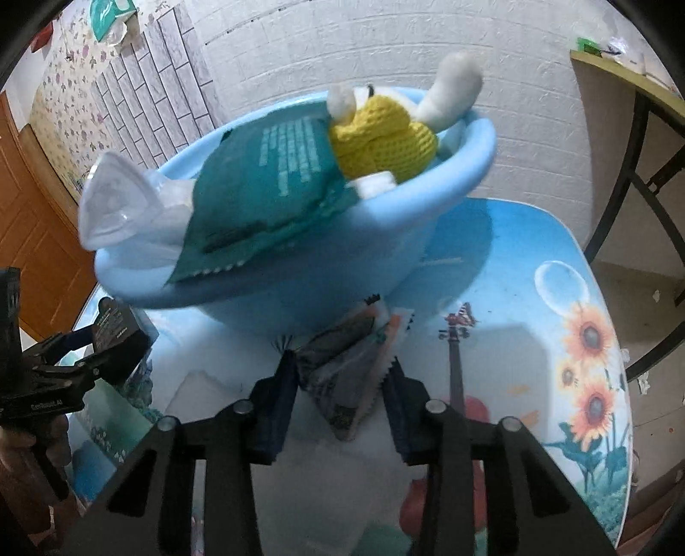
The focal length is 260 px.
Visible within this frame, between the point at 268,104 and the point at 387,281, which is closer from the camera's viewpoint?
the point at 387,281

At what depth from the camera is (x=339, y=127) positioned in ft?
0.278

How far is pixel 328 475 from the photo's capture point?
0.102m

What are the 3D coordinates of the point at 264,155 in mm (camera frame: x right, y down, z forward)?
(-22, -39, 68)

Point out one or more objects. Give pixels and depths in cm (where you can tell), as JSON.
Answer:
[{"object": "wooden side table", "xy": [625, 81]}, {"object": "basin", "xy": [377, 239], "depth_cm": 6.1}, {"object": "dark snack packet", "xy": [347, 363], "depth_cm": 10.4}, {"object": "teal pouch", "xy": [274, 179], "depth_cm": 6.2}, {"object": "clear plastic lid", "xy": [120, 202]}]

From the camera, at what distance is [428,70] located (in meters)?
0.395

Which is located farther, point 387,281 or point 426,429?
point 387,281

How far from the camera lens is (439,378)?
4.84 inches

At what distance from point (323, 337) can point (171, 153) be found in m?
0.994

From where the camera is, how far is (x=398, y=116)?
0.084m

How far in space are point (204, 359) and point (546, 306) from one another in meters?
0.231

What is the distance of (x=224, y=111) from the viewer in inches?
22.51

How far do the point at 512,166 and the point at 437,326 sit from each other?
633 millimetres

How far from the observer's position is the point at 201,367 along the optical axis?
15.5 centimetres

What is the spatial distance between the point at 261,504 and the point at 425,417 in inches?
3.88

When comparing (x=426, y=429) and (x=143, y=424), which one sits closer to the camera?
(x=426, y=429)

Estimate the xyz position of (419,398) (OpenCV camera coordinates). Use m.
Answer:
(0.028, 0.039, 0.083)

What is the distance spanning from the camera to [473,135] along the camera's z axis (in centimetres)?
8.9
